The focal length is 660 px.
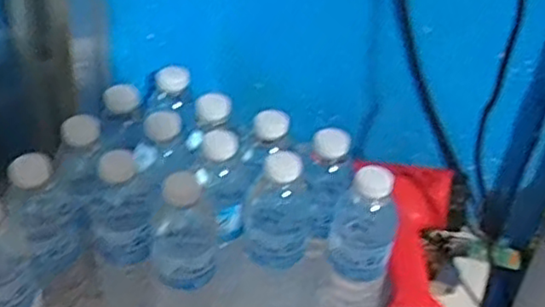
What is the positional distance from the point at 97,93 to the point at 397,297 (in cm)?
38.0

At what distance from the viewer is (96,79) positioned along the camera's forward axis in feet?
2.163

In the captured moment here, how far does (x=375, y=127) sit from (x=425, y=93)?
0.084 m

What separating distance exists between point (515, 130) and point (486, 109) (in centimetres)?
4.1

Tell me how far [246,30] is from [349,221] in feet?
1.054

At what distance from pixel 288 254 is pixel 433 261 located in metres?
0.231

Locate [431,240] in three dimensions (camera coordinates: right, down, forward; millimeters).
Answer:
(190, 103, 791)

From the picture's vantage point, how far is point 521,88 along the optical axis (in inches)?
28.42

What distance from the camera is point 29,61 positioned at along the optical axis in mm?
699

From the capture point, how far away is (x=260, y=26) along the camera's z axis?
2.673 feet

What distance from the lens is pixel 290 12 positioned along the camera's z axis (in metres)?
0.792

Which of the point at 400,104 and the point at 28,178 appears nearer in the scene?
the point at 28,178

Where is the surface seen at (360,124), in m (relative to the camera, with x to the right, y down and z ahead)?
(0.112, -0.036, 0.841)

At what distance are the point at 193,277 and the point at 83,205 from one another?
0.126 m

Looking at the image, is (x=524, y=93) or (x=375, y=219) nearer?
(x=375, y=219)

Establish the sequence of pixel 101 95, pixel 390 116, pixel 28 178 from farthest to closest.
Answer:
pixel 390 116, pixel 101 95, pixel 28 178

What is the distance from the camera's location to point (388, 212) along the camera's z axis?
0.590 metres

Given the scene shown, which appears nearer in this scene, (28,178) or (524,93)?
(28,178)

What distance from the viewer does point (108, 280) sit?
67.3 cm

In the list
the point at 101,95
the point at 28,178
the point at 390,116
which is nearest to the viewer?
the point at 28,178

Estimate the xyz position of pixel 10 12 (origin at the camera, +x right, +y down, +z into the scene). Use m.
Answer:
(-0.272, -0.146, 0.685)

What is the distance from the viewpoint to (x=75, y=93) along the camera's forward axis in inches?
25.45

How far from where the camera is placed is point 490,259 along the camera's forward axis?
77.9cm
